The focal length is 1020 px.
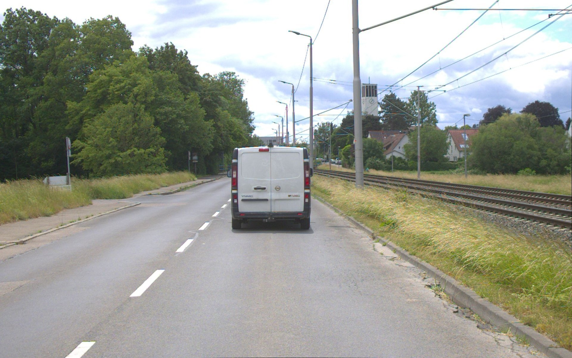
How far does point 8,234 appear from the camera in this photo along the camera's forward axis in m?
23.9

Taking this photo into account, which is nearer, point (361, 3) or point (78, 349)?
point (78, 349)

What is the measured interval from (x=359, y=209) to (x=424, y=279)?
1208cm

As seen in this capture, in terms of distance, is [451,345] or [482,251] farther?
[482,251]

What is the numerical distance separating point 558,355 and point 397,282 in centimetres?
557

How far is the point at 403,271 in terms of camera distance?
1497 centimetres

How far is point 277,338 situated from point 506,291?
3.42 m

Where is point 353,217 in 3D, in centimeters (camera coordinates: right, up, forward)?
(195, -116, 2874)

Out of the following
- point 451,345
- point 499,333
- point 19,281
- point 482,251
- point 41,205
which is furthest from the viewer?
point 41,205

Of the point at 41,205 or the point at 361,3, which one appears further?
the point at 41,205

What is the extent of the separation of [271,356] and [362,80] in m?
21.6

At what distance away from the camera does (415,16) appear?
29.6 meters

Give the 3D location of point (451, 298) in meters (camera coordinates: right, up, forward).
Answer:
(2.05, -1.50, 12.49)

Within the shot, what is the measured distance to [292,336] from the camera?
9.25m

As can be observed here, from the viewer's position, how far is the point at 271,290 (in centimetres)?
1258

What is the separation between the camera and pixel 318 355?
328 inches

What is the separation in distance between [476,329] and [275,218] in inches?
509

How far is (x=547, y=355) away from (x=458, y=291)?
4.05 metres

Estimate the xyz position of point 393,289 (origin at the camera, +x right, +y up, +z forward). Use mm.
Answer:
(1371, -1429, 12846)

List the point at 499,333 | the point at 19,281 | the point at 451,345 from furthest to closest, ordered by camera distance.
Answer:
the point at 19,281, the point at 499,333, the point at 451,345

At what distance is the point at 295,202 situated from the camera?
2265cm

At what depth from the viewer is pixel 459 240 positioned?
41.6 ft

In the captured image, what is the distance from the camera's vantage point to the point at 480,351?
863 cm
